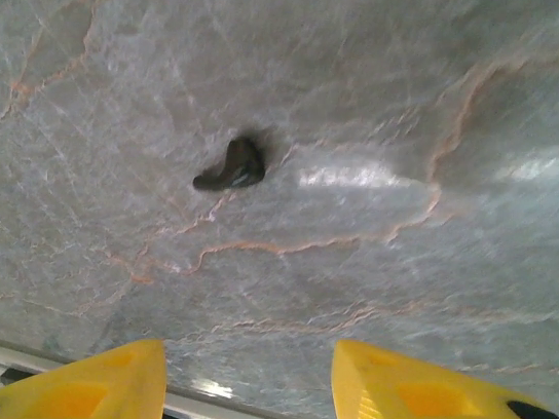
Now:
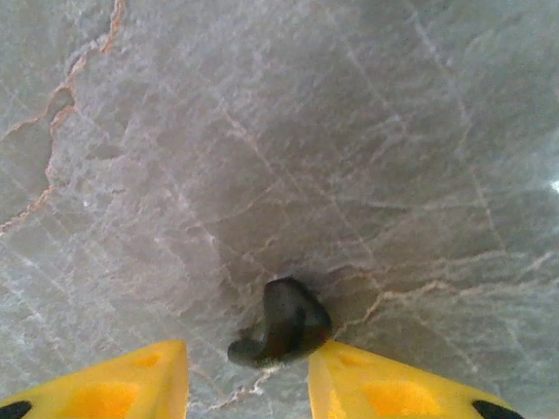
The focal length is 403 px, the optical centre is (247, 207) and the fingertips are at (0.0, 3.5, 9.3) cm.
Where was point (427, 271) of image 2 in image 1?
[319, 132]
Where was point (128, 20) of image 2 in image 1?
out of view
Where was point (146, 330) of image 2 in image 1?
[140, 169]
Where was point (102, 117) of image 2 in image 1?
[129, 4]
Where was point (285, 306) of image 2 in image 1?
[239, 157]
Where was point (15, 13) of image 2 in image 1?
out of view
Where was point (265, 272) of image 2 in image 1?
[223, 126]
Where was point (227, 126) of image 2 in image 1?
[209, 21]
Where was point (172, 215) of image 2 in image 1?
[168, 80]
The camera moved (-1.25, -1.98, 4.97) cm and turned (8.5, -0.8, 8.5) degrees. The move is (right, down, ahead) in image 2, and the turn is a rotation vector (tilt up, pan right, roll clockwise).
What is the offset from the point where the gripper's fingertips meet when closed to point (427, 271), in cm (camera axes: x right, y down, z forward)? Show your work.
In image 1: (319, 132)
Lens distortion: small
Without the rotation = (319, 132) rotated by (-8.5, 0.8, -8.5) degrees = (316, 182)
Disparity in x = 316 - 427 = -111 px
Pixels from centre = 316 - 247 = 69 px
Depth = (focal length * move right - pixels from centre * move ahead) / disparity = (403 * (-1.25) - 69 * 4.97) / (-111) = (-503.75 - 342.93) / (-111) = -846.68 / (-111) = 7.6 cm
Right of the camera = (x - centre x) * depth / focal length = (427 - 247) * 7.6 / 403 = 3.4 cm
Down from the camera = (y - centre y) * depth / focal length = (271 - 207) * 7.6 / 403 = 1.2 cm
Offset = (right, down, depth) - fingertips = (3.4, 1.2, 7.6) - (0.0, 3.5, 9.3) = (3.4, -2.3, -1.7) cm
Between the fingers? no
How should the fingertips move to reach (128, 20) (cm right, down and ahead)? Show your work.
In image 1: out of view, so can't triangulate
Estimated depth ~ 7.3 cm
Right of the camera = (x - centre x) * depth / focal length = (128 - 247) * 7.3 / 403 = -2.2 cm
Down from the camera = (y - centre y) * depth / focal length = (20 - 207) * 7.3 / 403 = -3.4 cm
Offset = (right, down, depth) - fingertips = (-2.2, -3.4, 7.3) - (0.0, 3.5, 9.3) = (-2.2, -6.9, -2.0) cm
Between the fingers? no
